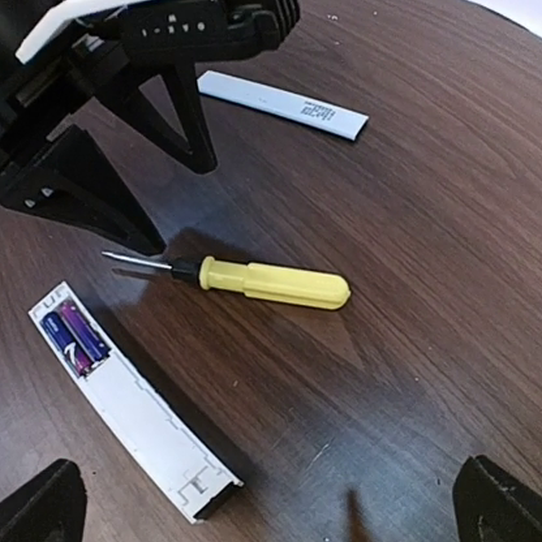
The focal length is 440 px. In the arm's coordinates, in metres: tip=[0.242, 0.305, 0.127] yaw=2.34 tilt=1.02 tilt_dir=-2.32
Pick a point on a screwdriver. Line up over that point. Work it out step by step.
Screwdriver: at (282, 284)
Going straight down, the gripper lands at: (292, 507)
Offset right in the image ≈ -0.001 m
Offset up in the image ≈ 0.114 m
Image right, in the arm's axes = (cos(yaw), sin(yaw)) = (cos(2.34), sin(2.34)) = (-0.696, 0.718)
Image up, in the arm's axes = (-sin(yaw), cos(yaw)) = (-0.718, -0.696)
Move = offset right · image right + offset up · image up = -0.001 · (-0.696, 0.718) + 0.114 · (-0.718, -0.696) = (-0.081, -0.080) m
Goal = tip + move = (0.242, 0.305) + (-0.081, -0.080) = (0.161, 0.225) m
Distance to move = √((-0.081)² + (-0.080)²) = 0.114 m
Lined up to begin with (within 0.02 m)? 0.114 ≥ 0.02, so no
